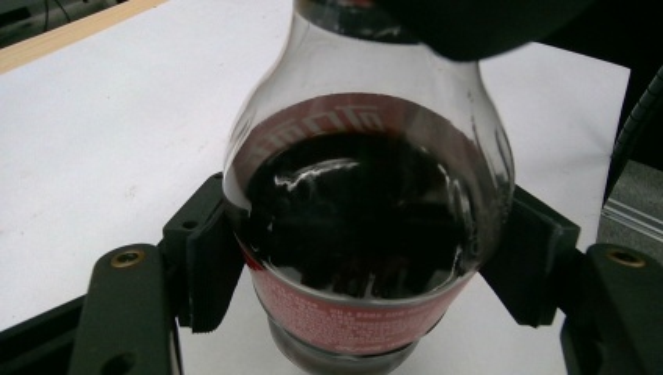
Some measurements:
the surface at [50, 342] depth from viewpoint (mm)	60
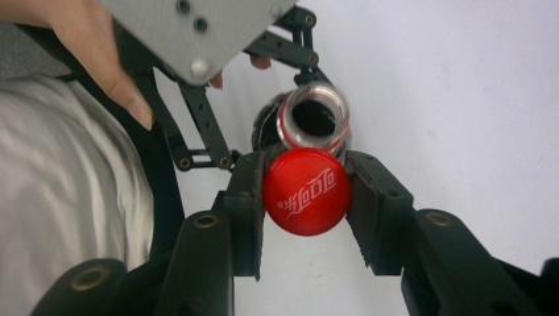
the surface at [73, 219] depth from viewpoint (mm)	266
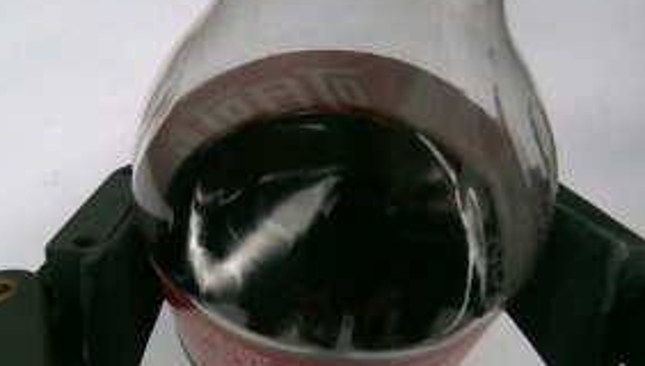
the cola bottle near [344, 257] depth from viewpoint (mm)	65
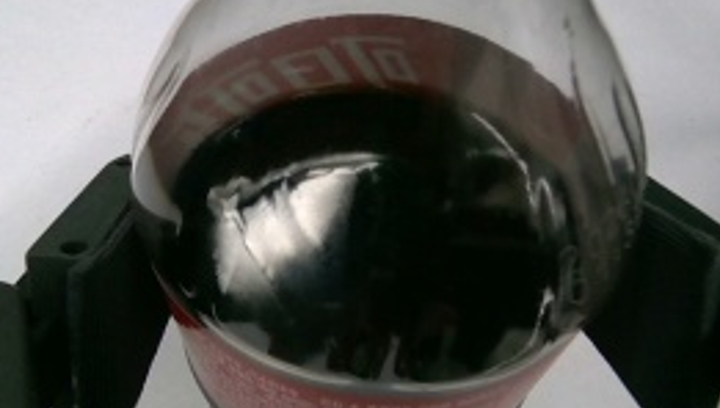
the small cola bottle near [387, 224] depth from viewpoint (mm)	64
